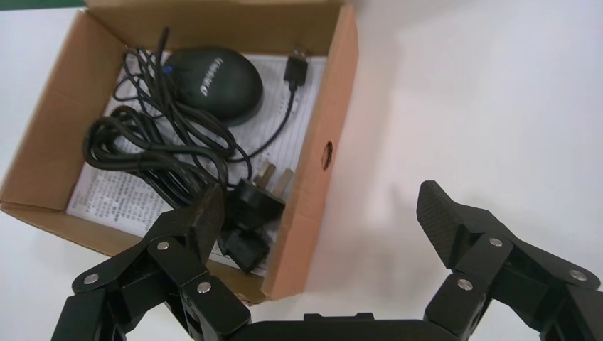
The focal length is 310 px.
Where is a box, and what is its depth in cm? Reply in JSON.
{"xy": [262, 26], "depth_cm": 22.9}
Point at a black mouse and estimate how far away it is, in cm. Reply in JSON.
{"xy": [214, 74], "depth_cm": 22.7}
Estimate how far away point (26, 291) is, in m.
0.28
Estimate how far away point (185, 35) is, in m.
0.27
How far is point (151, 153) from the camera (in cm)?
23.0
